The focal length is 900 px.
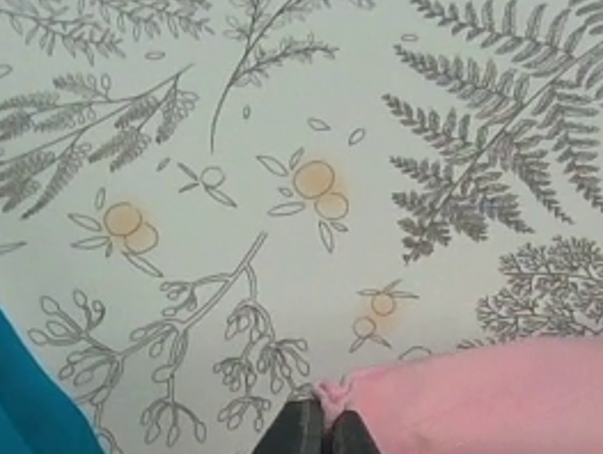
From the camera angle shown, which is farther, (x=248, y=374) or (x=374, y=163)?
(x=374, y=163)

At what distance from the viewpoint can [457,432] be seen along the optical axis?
0.249 meters

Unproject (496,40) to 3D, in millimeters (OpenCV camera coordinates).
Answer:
(63, -59, 293)

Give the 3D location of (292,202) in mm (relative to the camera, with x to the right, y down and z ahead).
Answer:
(-2, -7, 271)

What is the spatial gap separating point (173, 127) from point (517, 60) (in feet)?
0.362

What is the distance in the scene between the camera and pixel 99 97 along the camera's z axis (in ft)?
0.916

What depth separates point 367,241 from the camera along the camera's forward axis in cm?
26.7

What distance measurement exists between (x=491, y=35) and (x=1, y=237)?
164 millimetres

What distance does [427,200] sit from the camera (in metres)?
0.273

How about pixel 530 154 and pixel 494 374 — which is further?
pixel 530 154

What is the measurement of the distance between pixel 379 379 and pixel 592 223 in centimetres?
8.6

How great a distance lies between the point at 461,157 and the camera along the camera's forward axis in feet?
0.913

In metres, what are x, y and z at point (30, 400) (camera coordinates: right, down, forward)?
(-0.062, 0.040, 0.205)

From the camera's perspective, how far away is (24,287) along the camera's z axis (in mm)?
258

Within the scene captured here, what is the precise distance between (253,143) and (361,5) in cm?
5.9

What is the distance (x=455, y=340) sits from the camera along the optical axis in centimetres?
25.8

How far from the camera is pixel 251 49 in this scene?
0.942ft

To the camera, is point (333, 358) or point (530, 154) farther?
point (530, 154)

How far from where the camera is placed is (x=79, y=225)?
0.265m

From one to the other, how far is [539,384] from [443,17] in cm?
12.1
